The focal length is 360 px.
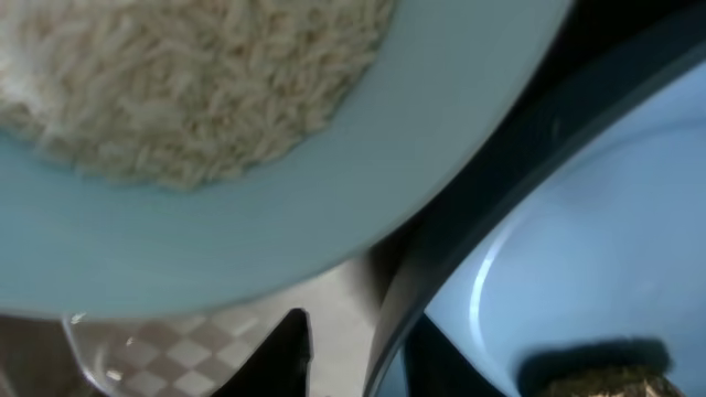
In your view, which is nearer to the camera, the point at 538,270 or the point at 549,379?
the point at 538,270

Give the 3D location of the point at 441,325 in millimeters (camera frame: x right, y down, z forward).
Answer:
(29, 43, 122)

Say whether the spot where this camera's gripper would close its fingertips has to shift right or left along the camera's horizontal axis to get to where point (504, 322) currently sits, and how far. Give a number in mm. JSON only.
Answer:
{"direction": "right", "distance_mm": 53}

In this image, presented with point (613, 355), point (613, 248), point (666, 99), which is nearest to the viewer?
point (666, 99)

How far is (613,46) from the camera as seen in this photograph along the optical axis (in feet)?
0.277

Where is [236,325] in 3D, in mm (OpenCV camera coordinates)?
(-41, 43, 122)

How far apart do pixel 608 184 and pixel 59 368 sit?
0.189m

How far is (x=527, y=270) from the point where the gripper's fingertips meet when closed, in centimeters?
6.1

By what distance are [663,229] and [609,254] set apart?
0.017 meters

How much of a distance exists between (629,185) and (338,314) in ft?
0.319

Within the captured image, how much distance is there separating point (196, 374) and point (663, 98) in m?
0.171

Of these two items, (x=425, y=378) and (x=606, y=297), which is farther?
(x=606, y=297)

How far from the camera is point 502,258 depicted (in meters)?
0.113

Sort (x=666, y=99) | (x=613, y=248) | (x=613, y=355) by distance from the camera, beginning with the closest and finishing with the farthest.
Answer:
(x=666, y=99) → (x=613, y=248) → (x=613, y=355)

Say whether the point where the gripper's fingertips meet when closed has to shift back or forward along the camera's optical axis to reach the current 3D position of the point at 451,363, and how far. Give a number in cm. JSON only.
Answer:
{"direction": "back", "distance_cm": 3.1}

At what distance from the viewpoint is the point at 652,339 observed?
13.0 centimetres

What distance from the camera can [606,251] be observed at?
113 mm

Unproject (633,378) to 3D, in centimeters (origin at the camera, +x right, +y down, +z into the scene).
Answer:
(10.0, 6.5, 12.8)

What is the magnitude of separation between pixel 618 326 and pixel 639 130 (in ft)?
0.245

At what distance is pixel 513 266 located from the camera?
114 millimetres

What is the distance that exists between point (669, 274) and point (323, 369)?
0.124m

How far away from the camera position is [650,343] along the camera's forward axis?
0.430 feet

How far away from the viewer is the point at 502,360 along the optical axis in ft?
0.435

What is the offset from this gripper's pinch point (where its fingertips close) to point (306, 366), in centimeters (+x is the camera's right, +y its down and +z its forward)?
(-1.2, 0.9, -0.4)

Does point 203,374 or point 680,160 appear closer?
point 680,160

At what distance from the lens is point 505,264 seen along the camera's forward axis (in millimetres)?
114

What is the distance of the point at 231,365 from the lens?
13.2cm
